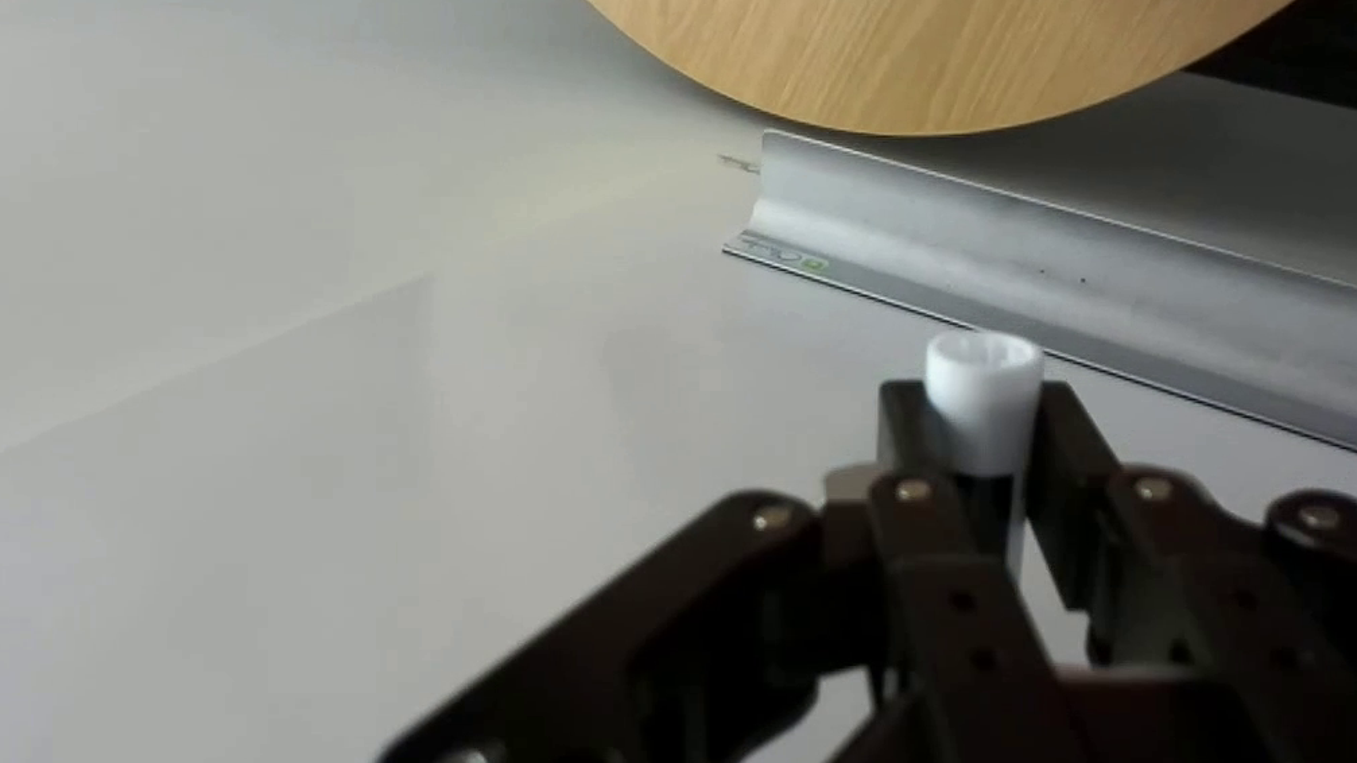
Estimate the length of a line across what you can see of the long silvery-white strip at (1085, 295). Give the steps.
Real size ≈ 6.3 cm
Endpoints: (1067, 358), (1108, 220)
Size in the image = √((1108 − 1067)² + (358 − 220)²) = 144 px
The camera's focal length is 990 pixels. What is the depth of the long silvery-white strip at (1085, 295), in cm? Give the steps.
Depth = focal length × real size / size in the image = 990 × 6.3 / 144 = 43.3 cm
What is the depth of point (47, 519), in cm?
27.0
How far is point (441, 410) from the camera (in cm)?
33.9
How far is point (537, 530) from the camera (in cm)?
29.2
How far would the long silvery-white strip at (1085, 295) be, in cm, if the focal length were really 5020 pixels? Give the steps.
Depth = focal length × real size / size in the image = 5020 × 6.3 / 144 = 219.6 cm
